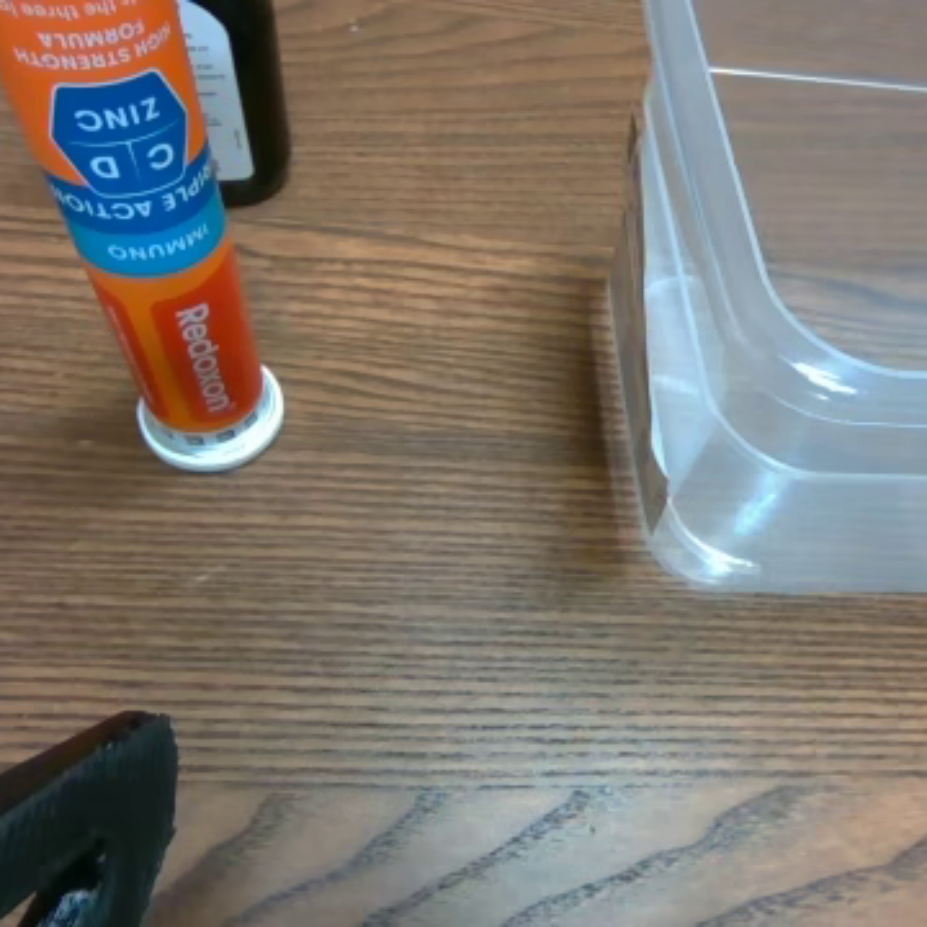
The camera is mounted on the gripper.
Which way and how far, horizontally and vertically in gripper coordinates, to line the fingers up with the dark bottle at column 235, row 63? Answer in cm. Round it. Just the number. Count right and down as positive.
-9, -7
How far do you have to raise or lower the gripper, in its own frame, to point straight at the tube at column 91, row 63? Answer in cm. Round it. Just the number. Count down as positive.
-7
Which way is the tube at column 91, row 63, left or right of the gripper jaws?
left
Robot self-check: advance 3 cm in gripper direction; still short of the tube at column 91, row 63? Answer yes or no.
yes
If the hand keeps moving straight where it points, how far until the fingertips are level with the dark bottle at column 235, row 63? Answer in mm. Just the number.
163
